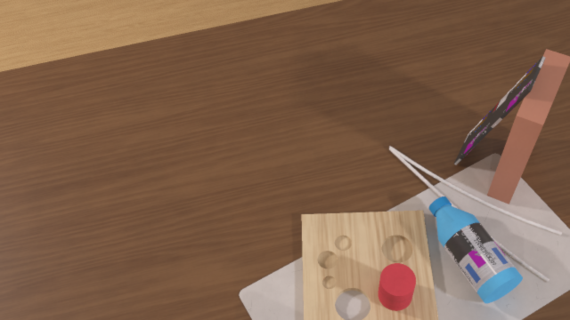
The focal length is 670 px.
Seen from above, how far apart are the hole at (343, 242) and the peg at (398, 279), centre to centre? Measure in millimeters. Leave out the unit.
104
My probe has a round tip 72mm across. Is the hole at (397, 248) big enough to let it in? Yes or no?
No.
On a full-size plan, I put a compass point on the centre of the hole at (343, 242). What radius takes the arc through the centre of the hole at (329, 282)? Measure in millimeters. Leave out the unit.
64
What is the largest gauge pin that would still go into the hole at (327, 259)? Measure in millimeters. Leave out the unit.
28
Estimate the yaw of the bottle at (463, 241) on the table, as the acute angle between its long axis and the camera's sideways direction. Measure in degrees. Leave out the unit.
63
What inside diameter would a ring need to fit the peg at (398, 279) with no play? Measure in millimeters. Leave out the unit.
46
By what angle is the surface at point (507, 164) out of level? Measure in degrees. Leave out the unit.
90
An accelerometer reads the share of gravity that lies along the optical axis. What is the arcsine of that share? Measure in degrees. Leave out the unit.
56
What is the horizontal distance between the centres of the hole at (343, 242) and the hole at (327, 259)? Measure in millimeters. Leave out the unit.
35
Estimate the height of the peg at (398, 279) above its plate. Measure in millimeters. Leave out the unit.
50
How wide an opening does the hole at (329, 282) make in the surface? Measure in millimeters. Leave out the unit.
19
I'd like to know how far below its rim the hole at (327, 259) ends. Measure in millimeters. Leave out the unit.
6
